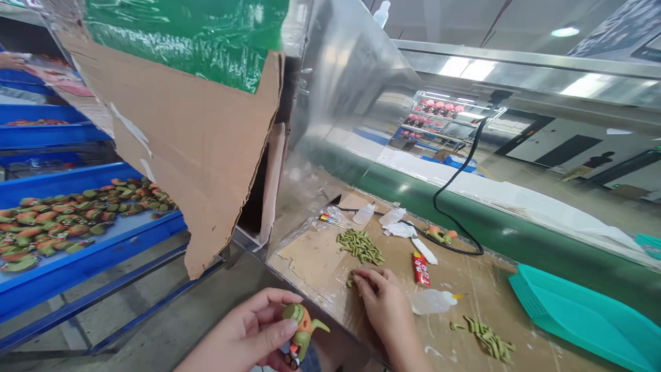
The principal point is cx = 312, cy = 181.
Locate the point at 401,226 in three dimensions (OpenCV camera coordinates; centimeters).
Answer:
(24.7, 16.6, 44.9)

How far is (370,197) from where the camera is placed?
22.46 inches

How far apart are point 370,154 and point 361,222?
0.698 metres

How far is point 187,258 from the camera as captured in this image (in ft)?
2.470

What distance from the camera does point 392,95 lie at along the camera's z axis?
1.726 feet

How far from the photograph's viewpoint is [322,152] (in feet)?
1.867

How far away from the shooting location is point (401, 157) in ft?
3.430

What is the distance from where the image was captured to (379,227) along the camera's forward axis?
1.498 ft

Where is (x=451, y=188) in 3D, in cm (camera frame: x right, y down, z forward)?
(73.6, 4.5, 85.5)

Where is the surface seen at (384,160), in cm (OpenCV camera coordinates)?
(42.8, -16.4, 96.1)

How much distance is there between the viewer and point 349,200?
530 millimetres

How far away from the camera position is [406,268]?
0.356m

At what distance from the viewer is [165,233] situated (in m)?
0.466
